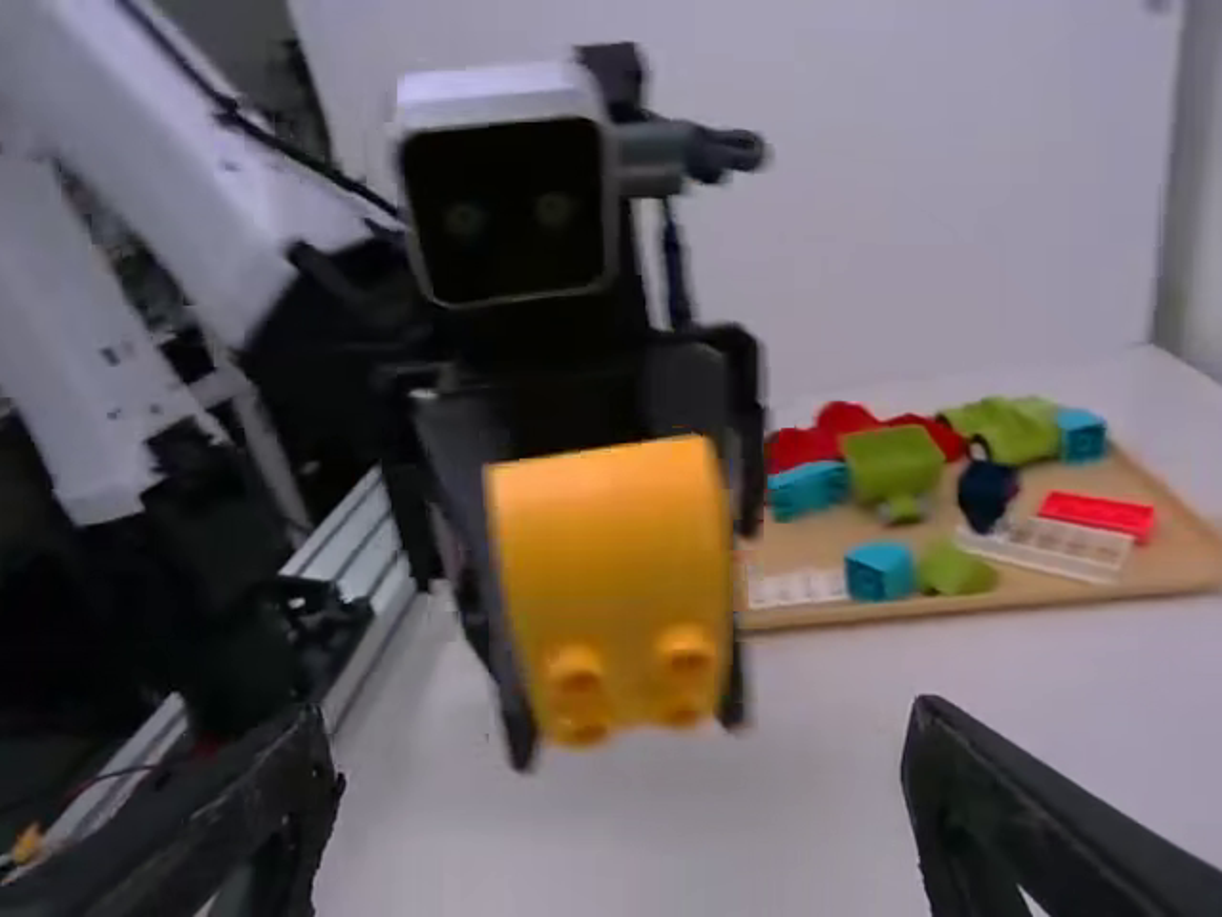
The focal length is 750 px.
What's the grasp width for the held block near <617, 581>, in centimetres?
3.2 centimetres

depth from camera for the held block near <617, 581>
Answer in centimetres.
10.2 centimetres

